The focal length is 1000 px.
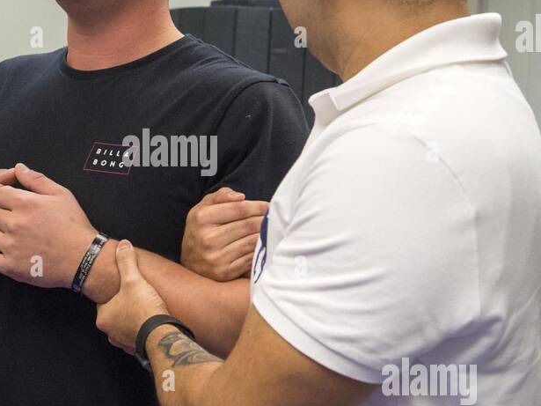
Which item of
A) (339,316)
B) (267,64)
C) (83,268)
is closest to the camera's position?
(339,316)

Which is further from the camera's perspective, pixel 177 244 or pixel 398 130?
pixel 177 244

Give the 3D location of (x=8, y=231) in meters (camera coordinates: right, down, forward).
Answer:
(-0.34, 0.04, 1.26)

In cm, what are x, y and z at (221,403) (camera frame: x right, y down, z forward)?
(-5, 19, 95)

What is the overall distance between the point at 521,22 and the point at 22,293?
3.92 meters

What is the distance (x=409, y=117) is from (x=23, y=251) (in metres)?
0.57

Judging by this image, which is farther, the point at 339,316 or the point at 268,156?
the point at 268,156

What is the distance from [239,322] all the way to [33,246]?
277 millimetres

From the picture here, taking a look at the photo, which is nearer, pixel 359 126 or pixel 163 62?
pixel 359 126

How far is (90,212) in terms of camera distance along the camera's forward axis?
1.33m

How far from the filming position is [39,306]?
1.36m

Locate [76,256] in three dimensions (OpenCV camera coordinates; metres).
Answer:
(-0.24, 0.07, 1.23)

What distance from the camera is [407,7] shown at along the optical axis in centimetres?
102

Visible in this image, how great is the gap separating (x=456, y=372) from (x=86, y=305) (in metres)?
0.57

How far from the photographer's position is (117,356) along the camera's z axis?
1.32 meters

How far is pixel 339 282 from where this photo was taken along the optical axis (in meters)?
0.87

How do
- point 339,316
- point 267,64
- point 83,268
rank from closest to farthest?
point 339,316 → point 83,268 → point 267,64

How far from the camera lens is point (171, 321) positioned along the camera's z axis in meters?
1.11

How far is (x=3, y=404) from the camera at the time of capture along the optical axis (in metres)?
1.35

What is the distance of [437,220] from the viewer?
88 cm

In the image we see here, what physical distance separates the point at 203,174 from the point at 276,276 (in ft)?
1.37

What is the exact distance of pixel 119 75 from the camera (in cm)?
140

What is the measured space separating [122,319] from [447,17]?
491 mm
